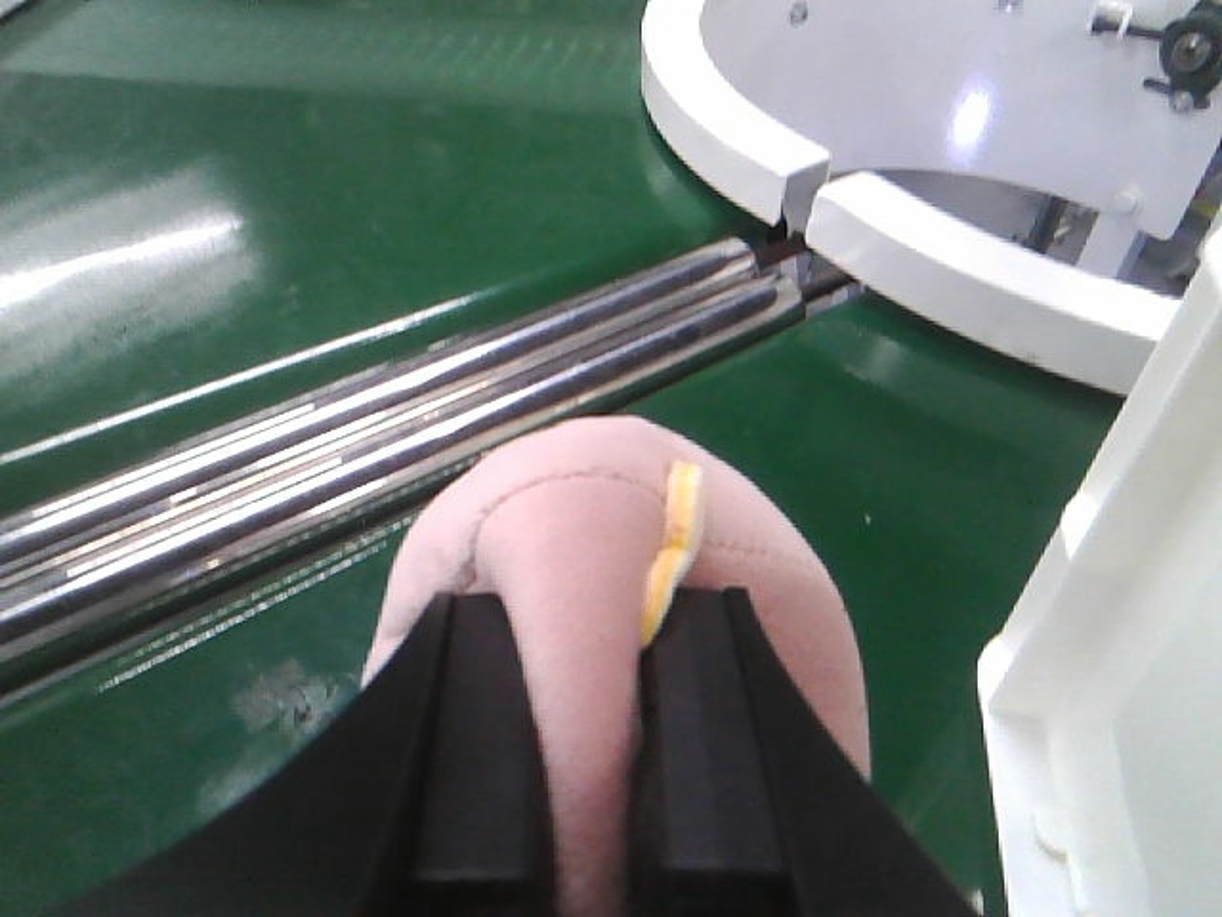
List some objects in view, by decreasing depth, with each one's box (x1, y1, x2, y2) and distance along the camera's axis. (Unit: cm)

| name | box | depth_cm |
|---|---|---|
| metal rod | [0, 239, 756, 567] | 42.3 |
| metal rod | [0, 271, 743, 592] | 41.2 |
| metal rod | [0, 277, 802, 667] | 34.2 |
| white plastic container | [980, 237, 1222, 917] | 27.0 |

